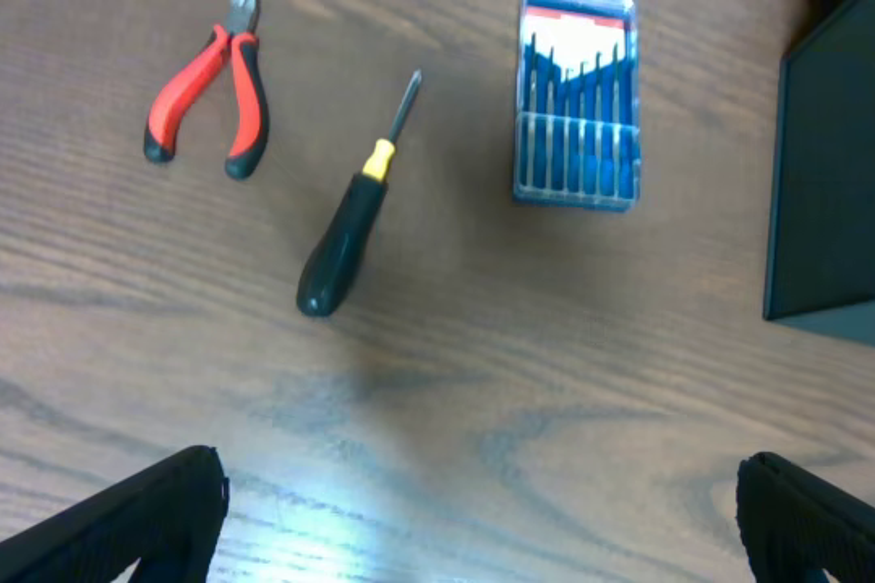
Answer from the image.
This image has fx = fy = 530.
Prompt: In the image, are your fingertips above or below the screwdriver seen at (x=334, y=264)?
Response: below

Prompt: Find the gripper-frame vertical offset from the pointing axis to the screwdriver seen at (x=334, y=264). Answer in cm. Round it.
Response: 3 cm down

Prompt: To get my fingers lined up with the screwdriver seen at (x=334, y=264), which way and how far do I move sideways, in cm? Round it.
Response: 7 cm to the left

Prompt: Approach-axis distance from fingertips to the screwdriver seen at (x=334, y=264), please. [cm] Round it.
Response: 17 cm

